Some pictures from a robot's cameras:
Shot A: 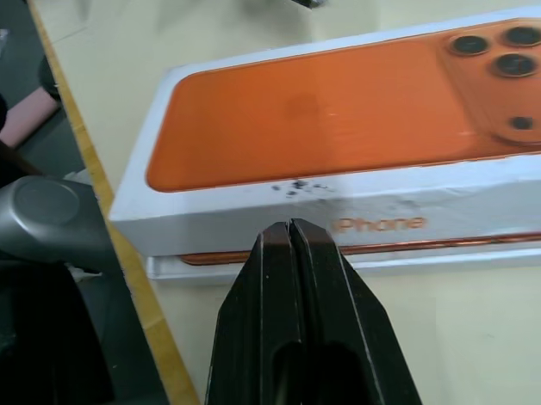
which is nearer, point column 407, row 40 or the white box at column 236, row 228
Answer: Measured from the camera, the closer of point column 407, row 40 and the white box at column 236, row 228 is the white box at column 236, row 228.
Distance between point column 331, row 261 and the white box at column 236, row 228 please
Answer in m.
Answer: The distance of point column 331, row 261 from the white box at column 236, row 228 is about 0.044 m.
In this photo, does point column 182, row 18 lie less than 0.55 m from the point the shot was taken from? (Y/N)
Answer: Y
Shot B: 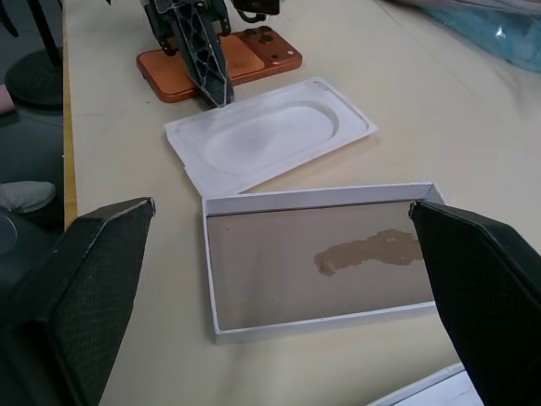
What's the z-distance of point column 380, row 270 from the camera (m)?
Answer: The camera sees point column 380, row 270 at a depth of 0.246 m.
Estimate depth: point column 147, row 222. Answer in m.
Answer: Point column 147, row 222 has a depth from the camera of 0.097 m.
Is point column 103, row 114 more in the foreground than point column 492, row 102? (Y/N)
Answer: Y
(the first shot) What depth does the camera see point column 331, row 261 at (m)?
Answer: The depth at point column 331, row 261 is 0.073 m.
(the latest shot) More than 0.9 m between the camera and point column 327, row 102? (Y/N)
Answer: N
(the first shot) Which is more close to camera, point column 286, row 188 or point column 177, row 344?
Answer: Out of point column 286, row 188 and point column 177, row 344, closest to the camera is point column 286, row 188.
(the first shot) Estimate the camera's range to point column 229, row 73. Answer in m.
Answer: Point column 229, row 73 lies at roughly 0.154 m from the camera.
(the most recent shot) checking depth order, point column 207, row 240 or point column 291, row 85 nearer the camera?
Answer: Measured from the camera, the closer of point column 207, row 240 and point column 291, row 85 is point column 207, row 240.
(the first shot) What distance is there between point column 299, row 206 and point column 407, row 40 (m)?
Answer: The direct distance between point column 299, row 206 and point column 407, row 40 works out to 0.094 m.
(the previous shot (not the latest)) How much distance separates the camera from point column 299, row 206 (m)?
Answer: Seen from the camera, point column 299, row 206 lies at a depth of 0.100 m.
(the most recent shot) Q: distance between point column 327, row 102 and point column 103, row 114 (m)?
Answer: Measured point to point, point column 327, row 102 and point column 103, row 114 are 0.209 m apart.
